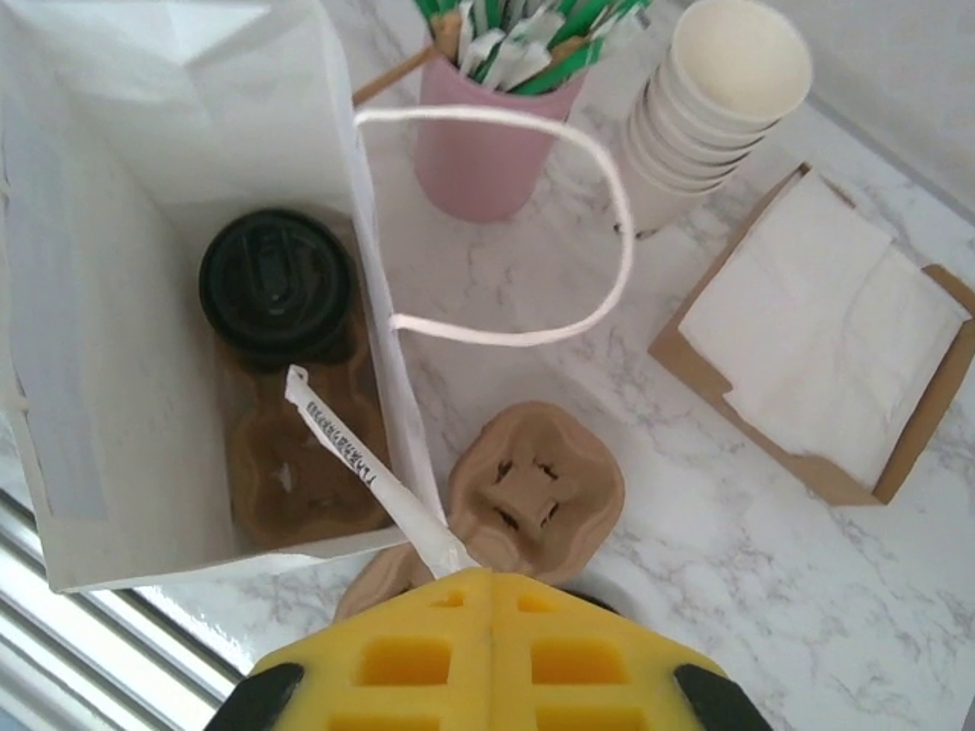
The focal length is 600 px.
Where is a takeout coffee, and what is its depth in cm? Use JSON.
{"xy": [279, 287], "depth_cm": 33.9}
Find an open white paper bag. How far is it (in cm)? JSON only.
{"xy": [90, 229], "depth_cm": 25.9}
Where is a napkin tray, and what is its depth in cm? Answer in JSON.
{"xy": [914, 442], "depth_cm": 47.5}
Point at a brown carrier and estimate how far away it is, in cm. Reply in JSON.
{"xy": [299, 465], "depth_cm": 43.8}
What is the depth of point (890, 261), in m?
0.511
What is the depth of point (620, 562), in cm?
46.4
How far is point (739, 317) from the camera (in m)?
0.470
